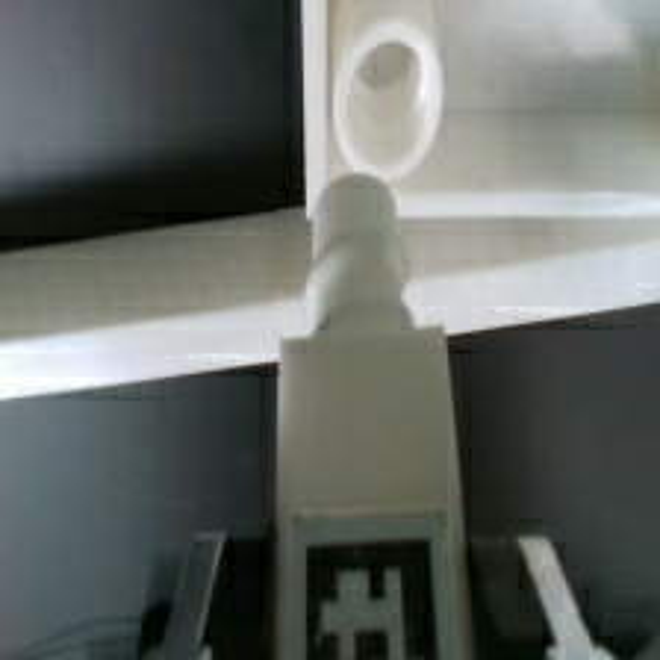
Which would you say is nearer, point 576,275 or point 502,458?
point 576,275

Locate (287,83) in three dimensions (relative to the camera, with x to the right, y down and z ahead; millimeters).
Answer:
(-18, -51, 174)

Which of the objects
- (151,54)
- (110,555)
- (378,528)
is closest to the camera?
(378,528)

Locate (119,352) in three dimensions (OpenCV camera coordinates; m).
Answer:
(-0.087, 0.006, 0.189)

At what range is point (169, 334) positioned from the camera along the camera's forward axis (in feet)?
0.609

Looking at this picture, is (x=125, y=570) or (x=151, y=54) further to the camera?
(x=125, y=570)

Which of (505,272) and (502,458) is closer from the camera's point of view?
(505,272)

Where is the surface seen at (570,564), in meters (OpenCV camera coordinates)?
(0.181, 0.104, 0.360)

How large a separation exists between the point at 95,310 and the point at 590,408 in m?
0.261

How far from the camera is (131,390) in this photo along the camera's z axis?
253 millimetres

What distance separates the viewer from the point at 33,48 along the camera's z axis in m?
0.164

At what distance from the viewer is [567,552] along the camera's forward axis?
1.155 ft

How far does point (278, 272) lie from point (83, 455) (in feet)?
0.543

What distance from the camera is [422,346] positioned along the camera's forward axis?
0.266ft

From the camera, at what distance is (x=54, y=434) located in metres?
0.268

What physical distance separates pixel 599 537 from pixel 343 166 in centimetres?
29.2

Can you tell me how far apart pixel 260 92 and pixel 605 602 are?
386mm

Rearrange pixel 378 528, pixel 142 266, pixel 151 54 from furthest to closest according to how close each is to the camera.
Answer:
pixel 142 266 > pixel 151 54 > pixel 378 528

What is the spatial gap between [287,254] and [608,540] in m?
0.291

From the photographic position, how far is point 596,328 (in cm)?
24.1

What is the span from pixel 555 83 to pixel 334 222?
121mm

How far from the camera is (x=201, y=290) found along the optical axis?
0.187m

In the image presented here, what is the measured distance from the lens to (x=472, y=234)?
18.0cm
